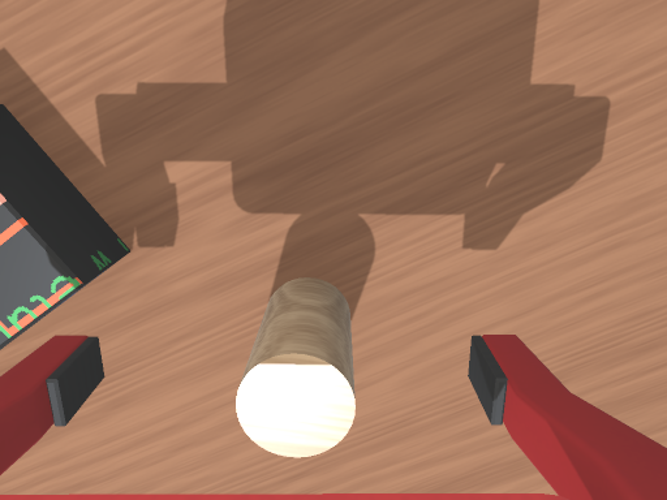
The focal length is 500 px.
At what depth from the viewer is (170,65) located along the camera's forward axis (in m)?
0.126

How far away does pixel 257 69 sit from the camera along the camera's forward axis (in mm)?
126

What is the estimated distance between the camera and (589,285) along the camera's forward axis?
0.142 m

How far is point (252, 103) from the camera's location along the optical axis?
0.129 metres

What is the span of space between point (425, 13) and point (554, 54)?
1.33 inches

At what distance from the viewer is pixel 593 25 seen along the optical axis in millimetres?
123

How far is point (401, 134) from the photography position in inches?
5.15

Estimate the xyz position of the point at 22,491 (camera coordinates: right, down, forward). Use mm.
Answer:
(-102, 80, 165)

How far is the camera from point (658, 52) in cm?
12.4

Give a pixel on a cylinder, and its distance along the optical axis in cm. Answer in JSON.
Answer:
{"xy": [300, 371], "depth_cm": 10.1}

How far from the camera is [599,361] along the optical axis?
149mm

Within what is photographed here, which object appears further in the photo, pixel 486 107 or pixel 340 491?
pixel 340 491

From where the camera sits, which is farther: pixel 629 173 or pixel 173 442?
pixel 173 442

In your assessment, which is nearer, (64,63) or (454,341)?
(64,63)

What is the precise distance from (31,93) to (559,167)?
0.139 m

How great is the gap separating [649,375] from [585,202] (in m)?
0.059

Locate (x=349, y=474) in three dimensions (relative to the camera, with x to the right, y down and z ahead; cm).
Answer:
(0.5, 7.3, 16.2)

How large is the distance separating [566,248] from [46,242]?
0.431 ft
